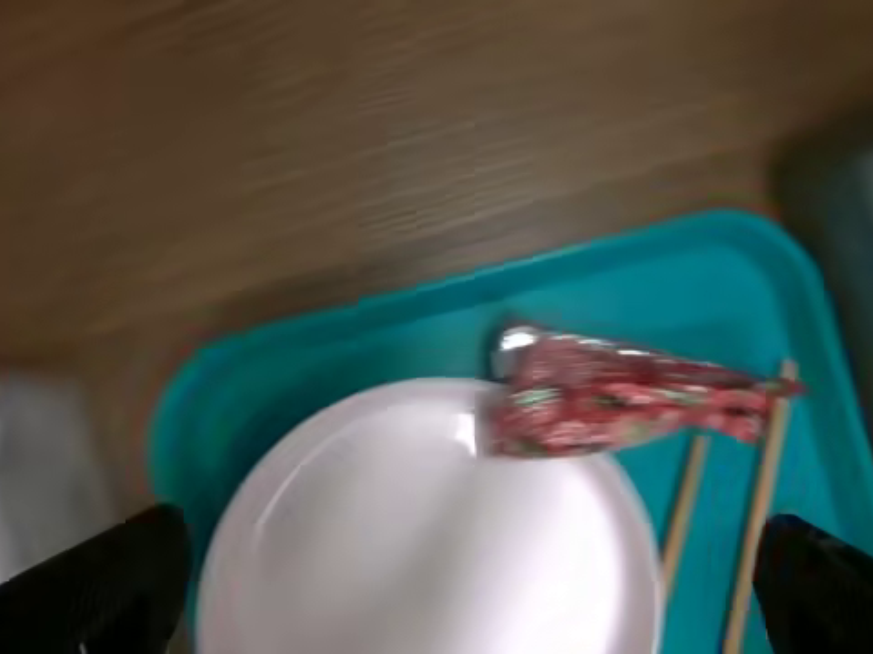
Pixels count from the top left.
| closer object to fingertips the white plate seen at (421,527) vs the red wrapper seen at (621,395) | the red wrapper |
